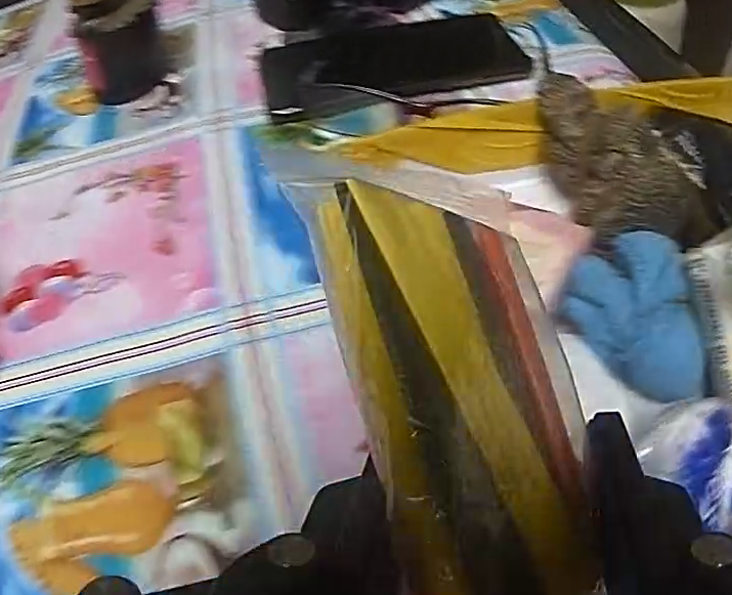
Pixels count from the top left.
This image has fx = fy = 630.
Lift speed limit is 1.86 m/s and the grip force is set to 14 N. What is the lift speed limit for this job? 1.86 m/s
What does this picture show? A gripper holds a striped item in clear plastic above a table with a colourful patterned cover, with various other items lying around.
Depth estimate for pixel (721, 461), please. Somewhere near 0.162 m.
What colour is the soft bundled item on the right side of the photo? It is blue.
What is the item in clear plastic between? The gripper's dark jaws
